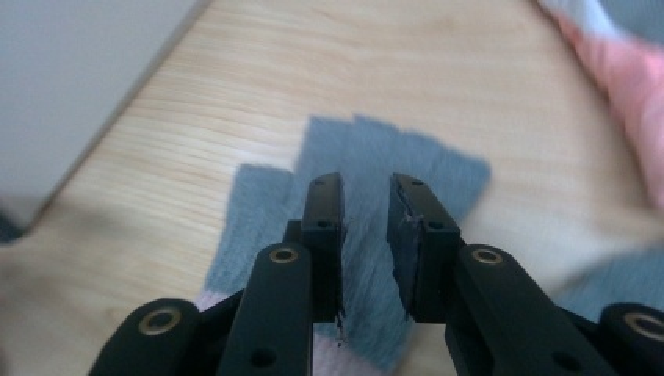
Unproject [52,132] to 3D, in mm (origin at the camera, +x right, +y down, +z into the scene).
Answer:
(-160, -32, 193)

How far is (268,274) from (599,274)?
5.27 inches

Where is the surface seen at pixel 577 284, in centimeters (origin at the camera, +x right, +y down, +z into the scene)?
(9.7, 3.8, 13.3)

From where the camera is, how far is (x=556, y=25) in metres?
0.20

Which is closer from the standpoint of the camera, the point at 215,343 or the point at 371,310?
the point at 215,343

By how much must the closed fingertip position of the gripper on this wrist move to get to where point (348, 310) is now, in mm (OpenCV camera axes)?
(-3, 37, 7)

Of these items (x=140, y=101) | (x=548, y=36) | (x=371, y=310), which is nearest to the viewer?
(x=371, y=310)

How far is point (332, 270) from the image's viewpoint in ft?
0.25

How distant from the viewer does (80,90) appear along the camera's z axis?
202 mm

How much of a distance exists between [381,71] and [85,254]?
0.20m

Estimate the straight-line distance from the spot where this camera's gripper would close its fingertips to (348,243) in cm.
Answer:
3.2

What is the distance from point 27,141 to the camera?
183 millimetres

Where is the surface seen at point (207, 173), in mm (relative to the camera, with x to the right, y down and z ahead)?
(-70, -8, 192)

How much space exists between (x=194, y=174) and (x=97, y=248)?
6.3 centimetres

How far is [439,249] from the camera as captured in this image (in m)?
0.07

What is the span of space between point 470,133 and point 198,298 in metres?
0.15

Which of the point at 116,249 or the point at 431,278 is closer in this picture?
the point at 431,278

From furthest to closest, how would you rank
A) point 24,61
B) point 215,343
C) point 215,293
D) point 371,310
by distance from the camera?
point 24,61
point 215,293
point 371,310
point 215,343

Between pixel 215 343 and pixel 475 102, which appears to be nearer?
pixel 215 343

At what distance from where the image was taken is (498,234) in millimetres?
147

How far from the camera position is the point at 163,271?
0.17 meters

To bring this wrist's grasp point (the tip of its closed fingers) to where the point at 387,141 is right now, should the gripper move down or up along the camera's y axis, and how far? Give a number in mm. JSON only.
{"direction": "up", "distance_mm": 30}

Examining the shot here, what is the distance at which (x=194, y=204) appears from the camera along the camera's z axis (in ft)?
0.60

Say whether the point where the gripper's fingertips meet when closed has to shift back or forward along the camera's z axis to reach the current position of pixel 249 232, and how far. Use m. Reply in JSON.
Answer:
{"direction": "forward", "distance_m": 0.050}

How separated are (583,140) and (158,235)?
0.22 metres

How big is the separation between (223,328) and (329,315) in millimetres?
25

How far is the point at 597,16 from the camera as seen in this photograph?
0.16m
